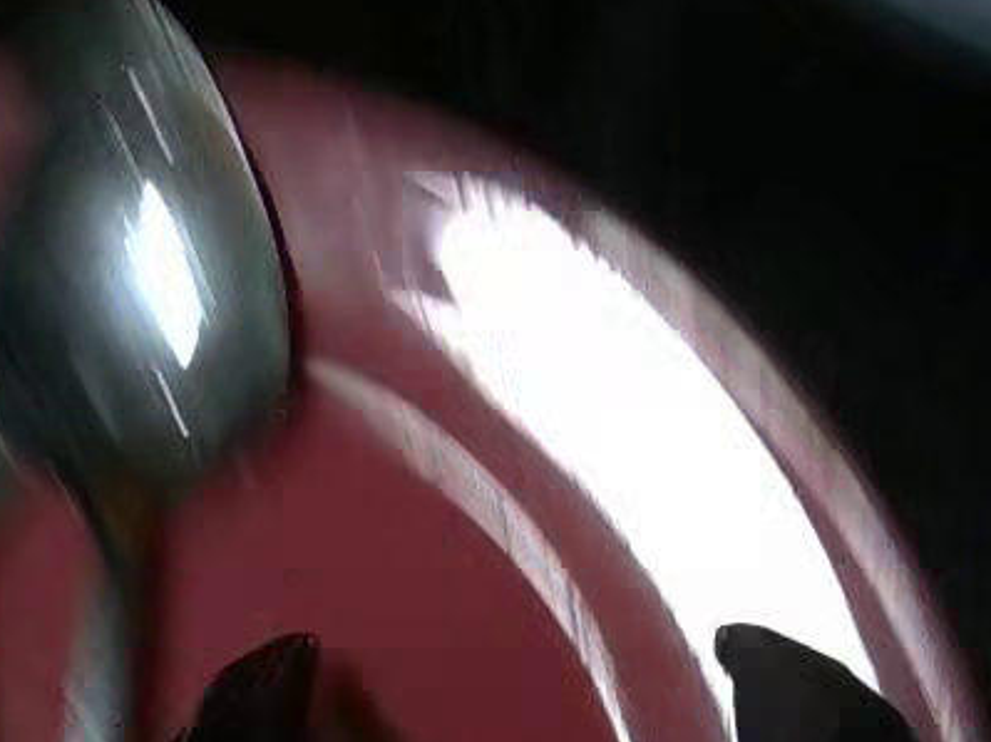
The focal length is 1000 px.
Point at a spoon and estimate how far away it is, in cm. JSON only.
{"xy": [135, 303], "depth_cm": 12.5}
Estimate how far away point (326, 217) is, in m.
0.129
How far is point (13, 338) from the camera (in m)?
0.127
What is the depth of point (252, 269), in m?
0.127
